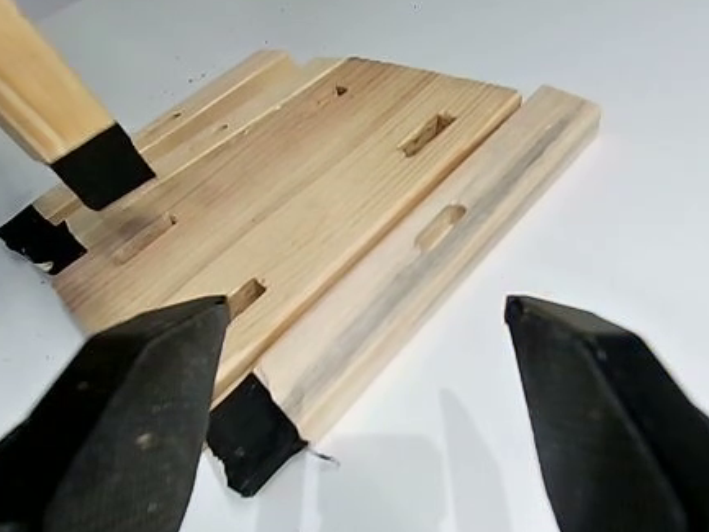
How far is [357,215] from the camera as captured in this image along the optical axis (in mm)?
237

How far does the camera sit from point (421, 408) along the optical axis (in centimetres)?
18.8

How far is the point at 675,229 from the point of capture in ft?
0.68

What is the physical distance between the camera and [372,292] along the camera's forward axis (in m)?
0.21

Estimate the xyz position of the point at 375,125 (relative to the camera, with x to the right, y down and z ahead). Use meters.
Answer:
(0.012, -0.080, 0.283)

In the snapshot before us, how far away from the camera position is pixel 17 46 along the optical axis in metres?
0.21

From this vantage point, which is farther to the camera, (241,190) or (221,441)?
(241,190)

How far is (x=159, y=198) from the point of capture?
0.980ft

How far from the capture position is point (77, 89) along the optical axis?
0.23m

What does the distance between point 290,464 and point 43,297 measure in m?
0.20

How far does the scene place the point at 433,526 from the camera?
0.16m

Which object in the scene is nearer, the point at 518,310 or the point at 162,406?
the point at 162,406

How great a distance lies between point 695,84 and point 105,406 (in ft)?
1.04

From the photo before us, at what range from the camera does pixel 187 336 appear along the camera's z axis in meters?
0.09

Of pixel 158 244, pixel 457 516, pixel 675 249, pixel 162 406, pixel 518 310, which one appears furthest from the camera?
pixel 158 244

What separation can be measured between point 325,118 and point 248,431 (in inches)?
7.61

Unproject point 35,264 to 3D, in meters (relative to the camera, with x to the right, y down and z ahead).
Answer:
(-0.198, -0.001, 0.324)

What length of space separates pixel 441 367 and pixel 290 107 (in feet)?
0.68

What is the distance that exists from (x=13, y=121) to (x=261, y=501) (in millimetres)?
183

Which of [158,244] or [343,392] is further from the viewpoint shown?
[158,244]

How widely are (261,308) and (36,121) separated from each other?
0.398 ft

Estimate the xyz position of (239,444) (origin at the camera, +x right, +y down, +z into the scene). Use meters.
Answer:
(-0.041, 0.064, 0.180)

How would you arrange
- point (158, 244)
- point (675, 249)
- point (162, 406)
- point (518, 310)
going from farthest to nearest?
point (158, 244) > point (675, 249) > point (518, 310) > point (162, 406)
